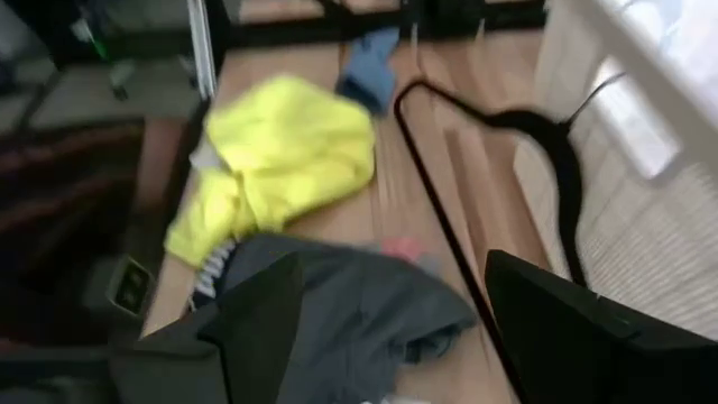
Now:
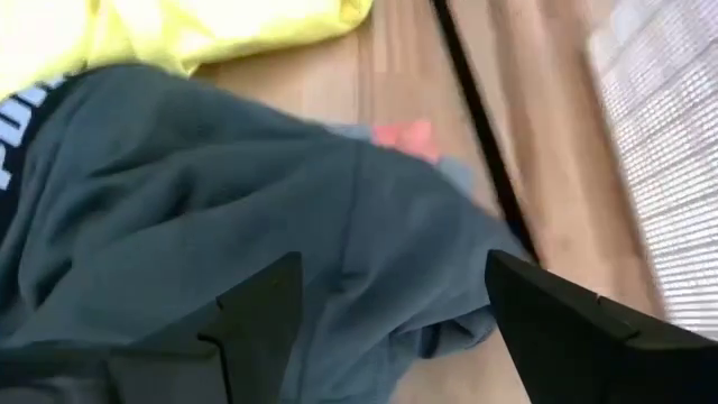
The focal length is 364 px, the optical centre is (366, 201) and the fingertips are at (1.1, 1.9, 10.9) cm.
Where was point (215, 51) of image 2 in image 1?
[292, 212]
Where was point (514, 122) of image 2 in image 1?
[469, 225]
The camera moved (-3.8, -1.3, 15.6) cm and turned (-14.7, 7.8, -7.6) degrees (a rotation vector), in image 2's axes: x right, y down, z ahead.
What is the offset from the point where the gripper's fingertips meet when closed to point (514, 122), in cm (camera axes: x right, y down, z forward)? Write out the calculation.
Match in image 1: (469, 225)
Lens distortion: small
Without the rotation = (469, 225) rotated by (14.7, -7.8, 7.6) degrees = (420, 142)
Disparity in x = 420 - 514 = -94 px
Pixels from centre = 420 - 366 = 54 px
Depth = (focal length * move right - pixels from centre * move ahead) / disparity = (364 * (-3.8) - 54 * 15.6) / (-94) = (-1383.2 - 842.4) / (-94) = -2225.6 / (-94) = 23.7 cm
Right of the camera = (x - centre x) * depth / focal length = (514 - 366) * 23.7 / 364 = 9.6 cm
Down from the camera = (y - centre y) * depth / focal length = (122 - 201) * 23.7 / 364 = -5.1 cm
Offset = (right, down, depth) - fingertips = (9.6, -5.1, 23.7) - (1.1, 1.9, 10.9) = (8.5, -7.0, 12.8) cm
Between the fingers? no
